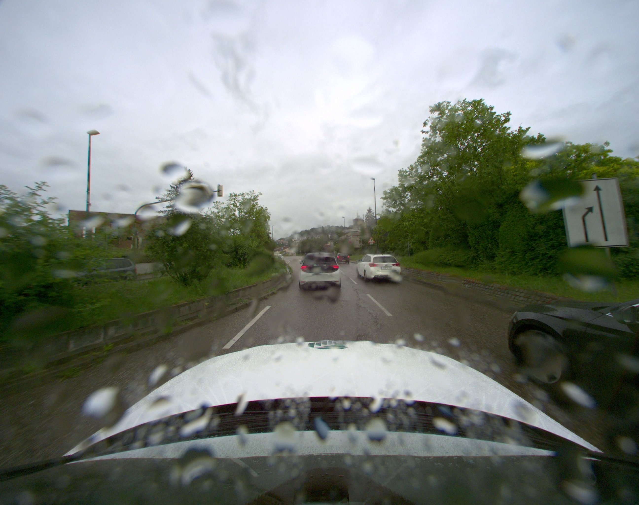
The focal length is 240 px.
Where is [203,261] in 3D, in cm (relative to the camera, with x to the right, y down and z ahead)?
(-338, 27, 673)

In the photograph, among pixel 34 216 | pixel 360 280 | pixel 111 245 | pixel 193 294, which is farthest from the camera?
pixel 360 280

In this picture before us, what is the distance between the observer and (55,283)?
341cm

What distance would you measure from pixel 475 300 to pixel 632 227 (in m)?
4.57

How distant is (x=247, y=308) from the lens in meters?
6.63

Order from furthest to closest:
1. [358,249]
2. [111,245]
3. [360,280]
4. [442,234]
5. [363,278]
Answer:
[358,249], [442,234], [363,278], [360,280], [111,245]

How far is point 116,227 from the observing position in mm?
5075

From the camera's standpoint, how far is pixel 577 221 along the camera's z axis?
558cm

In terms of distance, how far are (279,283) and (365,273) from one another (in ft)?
14.6

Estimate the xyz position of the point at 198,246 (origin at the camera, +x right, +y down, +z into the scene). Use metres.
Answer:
(-3.65, -0.13, 6.94)

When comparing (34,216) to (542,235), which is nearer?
(34,216)

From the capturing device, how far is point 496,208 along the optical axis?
34.4 ft

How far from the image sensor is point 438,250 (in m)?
15.1

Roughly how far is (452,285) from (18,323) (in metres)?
11.2

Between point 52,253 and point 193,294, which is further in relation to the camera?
point 193,294

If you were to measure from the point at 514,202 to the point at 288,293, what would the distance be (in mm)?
9631

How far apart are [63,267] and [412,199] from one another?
21.6 meters

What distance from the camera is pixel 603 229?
5517mm

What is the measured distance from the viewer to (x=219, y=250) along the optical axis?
24.4 feet

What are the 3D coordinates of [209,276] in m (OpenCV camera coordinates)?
(-3.50, 0.77, 7.34)

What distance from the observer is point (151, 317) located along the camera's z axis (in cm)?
450

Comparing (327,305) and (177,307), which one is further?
(327,305)

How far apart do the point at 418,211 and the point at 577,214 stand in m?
18.7
